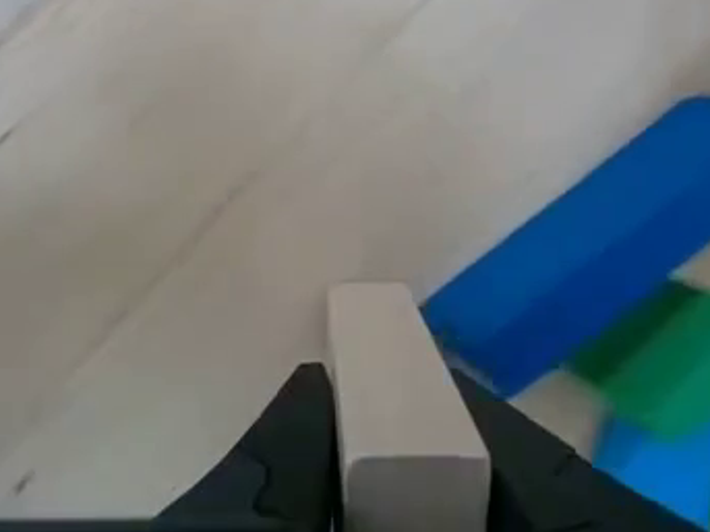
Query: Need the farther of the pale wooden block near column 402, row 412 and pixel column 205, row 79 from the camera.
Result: pixel column 205, row 79
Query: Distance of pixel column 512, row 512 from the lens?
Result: 6.6 cm
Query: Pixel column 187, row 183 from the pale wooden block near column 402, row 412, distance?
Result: 6.5 cm
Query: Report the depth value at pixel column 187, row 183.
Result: 12.1 cm
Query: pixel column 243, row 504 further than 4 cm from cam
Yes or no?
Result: yes
